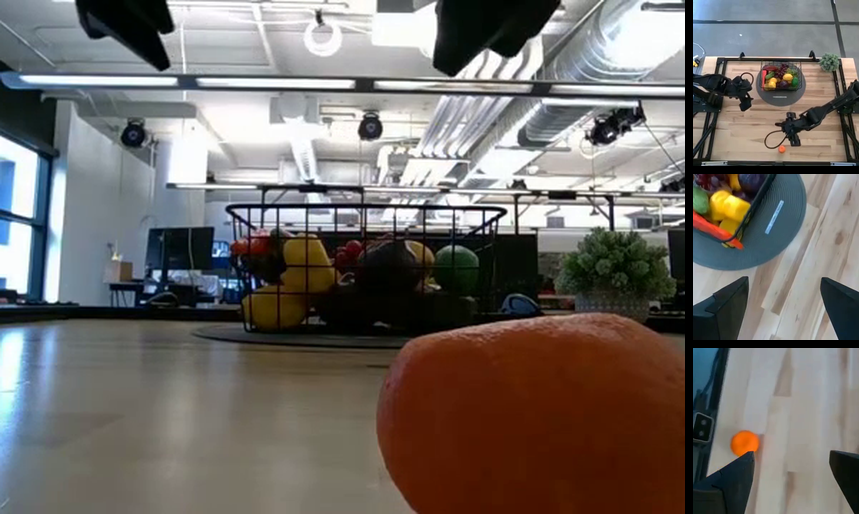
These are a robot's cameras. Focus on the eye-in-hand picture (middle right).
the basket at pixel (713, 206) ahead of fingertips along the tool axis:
20.8 centimeters
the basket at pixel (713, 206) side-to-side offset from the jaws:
Left 12.8 centimeters
